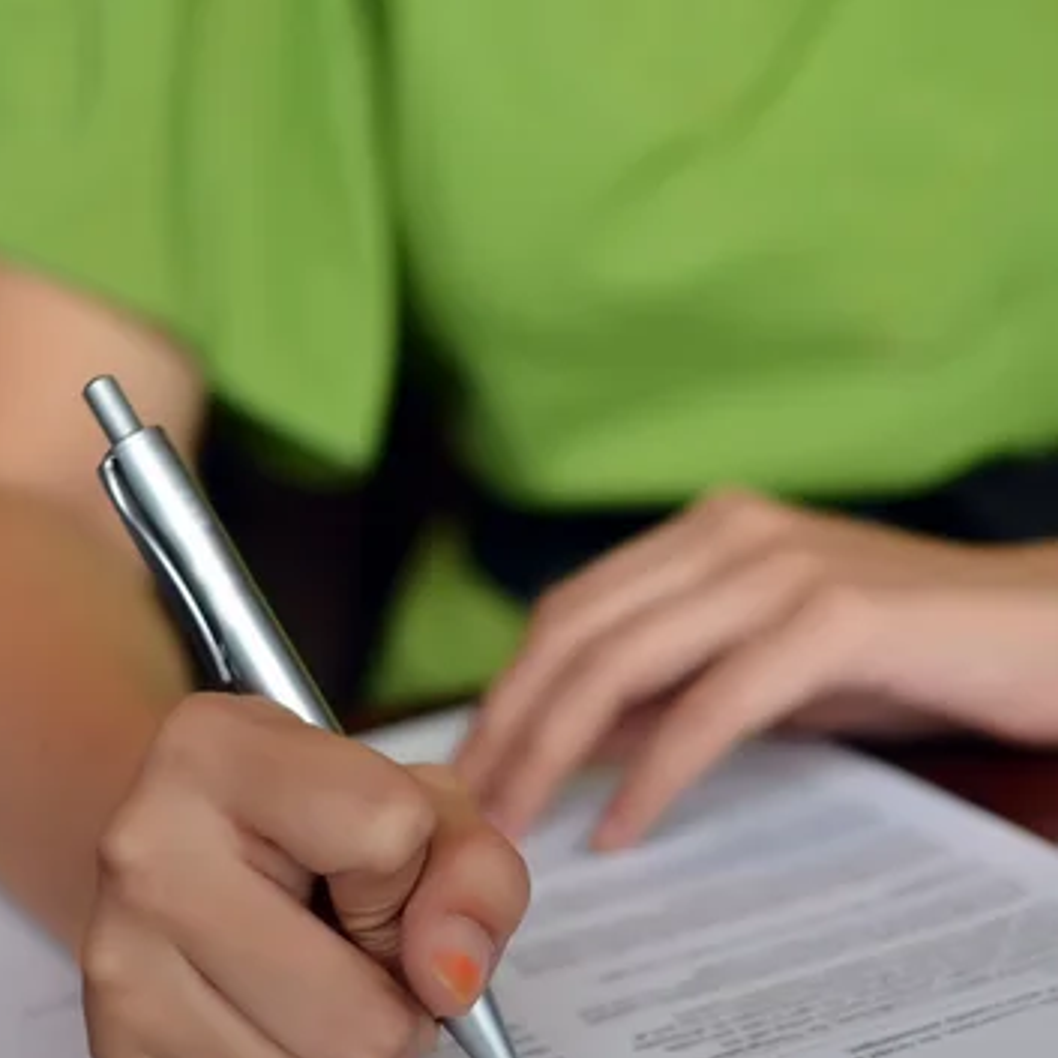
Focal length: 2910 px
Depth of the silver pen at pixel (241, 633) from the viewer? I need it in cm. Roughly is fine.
45cm
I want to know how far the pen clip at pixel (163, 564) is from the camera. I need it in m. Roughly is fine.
0.46m
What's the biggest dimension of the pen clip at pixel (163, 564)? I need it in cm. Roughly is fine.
4cm
